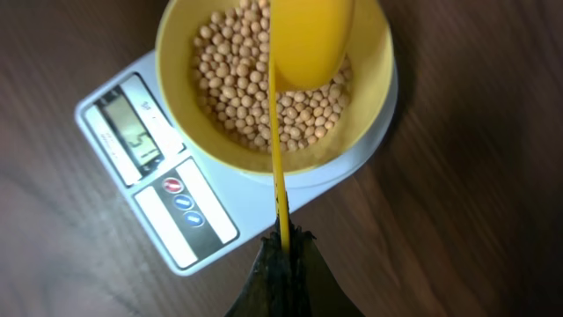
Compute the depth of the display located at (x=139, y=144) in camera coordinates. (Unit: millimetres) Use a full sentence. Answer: Relative to the camera, the display located at (x=139, y=144) sits at a depth of 207 millimetres.
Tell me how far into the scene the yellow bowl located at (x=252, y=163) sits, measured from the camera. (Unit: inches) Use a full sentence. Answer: Along the camera's viewing axis, the yellow bowl located at (x=252, y=163) is 6 inches out.
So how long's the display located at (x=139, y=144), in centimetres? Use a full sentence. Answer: The overall length of the display located at (x=139, y=144) works out to 5 centimetres.
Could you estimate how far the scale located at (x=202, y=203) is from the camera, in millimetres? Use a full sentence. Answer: Relative to the camera, the scale located at (x=202, y=203) sits at a depth of 205 millimetres.
